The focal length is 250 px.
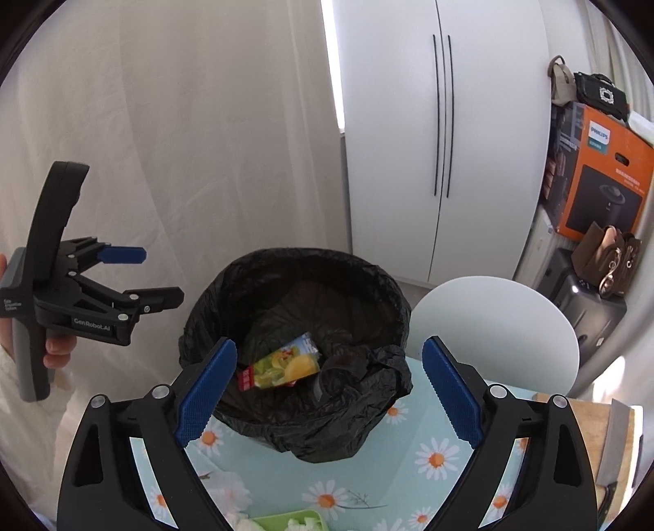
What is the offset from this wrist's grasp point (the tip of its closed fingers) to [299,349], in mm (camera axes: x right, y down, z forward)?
(-38, 68, 198)

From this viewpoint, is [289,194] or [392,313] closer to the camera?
[392,313]

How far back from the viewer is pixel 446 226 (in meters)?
1.180

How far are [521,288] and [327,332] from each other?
376mm

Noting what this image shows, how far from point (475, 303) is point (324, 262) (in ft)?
1.000

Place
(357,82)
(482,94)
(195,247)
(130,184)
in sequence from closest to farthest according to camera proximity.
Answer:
1. (130,184)
2. (195,247)
3. (482,94)
4. (357,82)

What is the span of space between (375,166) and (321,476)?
125.2 cm

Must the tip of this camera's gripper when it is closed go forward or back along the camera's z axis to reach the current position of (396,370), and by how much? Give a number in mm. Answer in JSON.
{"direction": "forward", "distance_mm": 48}

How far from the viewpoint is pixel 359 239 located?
1.519 m

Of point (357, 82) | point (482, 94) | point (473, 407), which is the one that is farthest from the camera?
point (357, 82)

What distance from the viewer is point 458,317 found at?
430 millimetres

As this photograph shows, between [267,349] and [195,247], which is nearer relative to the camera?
[267,349]

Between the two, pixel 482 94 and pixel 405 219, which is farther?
pixel 405 219

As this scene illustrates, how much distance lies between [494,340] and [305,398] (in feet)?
1.196

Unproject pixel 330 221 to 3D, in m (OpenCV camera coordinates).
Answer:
(0.020, -0.252, 1.253)

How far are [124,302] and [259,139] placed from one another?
0.720 metres

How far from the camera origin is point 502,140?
0.776 m

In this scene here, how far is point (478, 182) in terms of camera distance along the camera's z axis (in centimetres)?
95.6

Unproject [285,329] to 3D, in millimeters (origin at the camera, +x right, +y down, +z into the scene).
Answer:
(-68, 98, 415)

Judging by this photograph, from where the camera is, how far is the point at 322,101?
916 millimetres

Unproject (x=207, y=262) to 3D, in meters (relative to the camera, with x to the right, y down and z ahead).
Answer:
(-0.333, -0.027, 0.653)

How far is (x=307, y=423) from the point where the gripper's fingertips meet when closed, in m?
0.079

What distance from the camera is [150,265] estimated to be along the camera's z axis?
1.606 feet

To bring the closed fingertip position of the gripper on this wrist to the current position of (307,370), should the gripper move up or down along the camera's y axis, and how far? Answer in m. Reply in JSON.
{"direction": "down", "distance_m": 0.091}

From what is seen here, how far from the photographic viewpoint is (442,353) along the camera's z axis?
0.308 ft

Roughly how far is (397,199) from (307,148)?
55.5cm

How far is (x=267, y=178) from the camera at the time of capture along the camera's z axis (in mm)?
775
